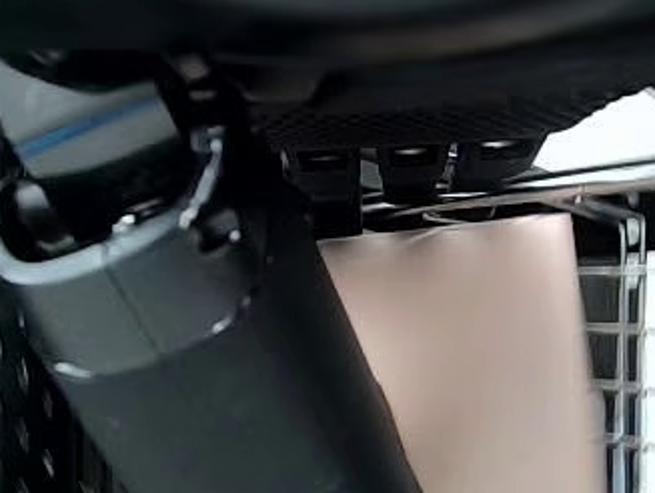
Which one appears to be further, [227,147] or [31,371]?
[31,371]

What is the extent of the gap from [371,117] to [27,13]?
34 mm

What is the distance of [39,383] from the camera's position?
14.5 cm

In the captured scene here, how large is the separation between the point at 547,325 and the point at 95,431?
7.8 cm

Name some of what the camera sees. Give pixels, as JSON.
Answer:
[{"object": "cup", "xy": [477, 359]}]

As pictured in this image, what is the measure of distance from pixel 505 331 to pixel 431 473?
0.029m

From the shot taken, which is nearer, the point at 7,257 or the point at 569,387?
the point at 7,257

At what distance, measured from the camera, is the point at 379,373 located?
4.22 inches

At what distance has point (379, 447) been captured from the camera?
68mm

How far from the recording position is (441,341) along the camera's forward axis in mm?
106

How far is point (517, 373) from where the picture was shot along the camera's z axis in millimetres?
104

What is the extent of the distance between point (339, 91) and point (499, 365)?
6.5cm

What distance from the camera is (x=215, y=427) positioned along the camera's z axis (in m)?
0.060

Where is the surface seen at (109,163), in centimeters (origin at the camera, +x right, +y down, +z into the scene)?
(-2.0, -0.7, 5.8)

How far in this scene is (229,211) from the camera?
0.183 ft

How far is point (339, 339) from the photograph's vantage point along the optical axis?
6.4 cm

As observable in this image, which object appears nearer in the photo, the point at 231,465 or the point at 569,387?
the point at 231,465

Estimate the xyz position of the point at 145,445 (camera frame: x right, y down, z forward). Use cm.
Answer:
(-1.9, 2.0, 6.0)
